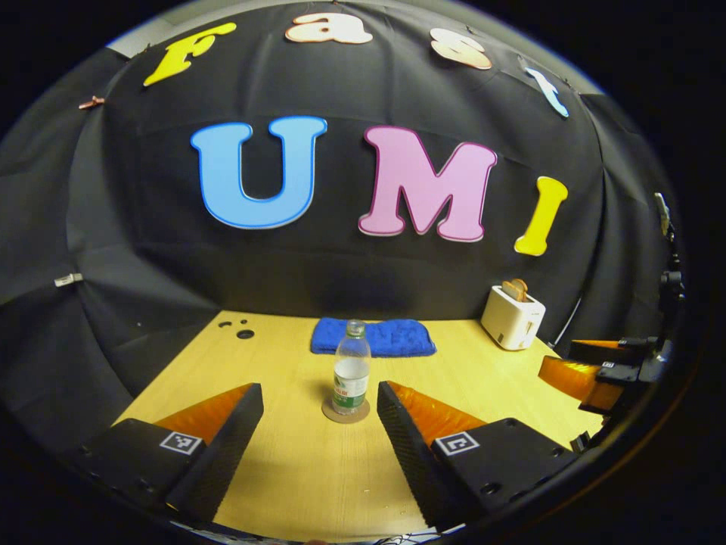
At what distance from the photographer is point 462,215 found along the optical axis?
615 millimetres

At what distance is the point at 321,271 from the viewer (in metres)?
0.661

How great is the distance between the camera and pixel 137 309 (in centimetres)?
52.1

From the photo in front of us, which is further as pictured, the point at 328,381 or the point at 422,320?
the point at 422,320

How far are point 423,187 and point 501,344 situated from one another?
1.867 ft

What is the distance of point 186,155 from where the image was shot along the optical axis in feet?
1.462

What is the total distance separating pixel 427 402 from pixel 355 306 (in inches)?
23.91

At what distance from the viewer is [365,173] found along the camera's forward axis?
21.46 inches

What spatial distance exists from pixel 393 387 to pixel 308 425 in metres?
0.341

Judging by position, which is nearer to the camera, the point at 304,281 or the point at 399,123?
the point at 399,123

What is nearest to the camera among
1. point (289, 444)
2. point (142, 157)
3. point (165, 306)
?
point (289, 444)

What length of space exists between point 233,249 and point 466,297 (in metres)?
0.730

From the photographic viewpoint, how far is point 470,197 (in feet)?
1.937

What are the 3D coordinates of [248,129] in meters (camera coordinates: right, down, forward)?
(-0.260, -0.399, 0.449)

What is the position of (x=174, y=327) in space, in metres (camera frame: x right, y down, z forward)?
(-0.625, 0.211, 0.623)

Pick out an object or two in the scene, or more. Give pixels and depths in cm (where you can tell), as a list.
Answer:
- white toaster (512, 319): 61.7 cm
- folded blue towel (373, 337)
- tabletop (292, 468)

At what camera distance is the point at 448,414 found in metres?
0.106

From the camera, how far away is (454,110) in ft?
1.552
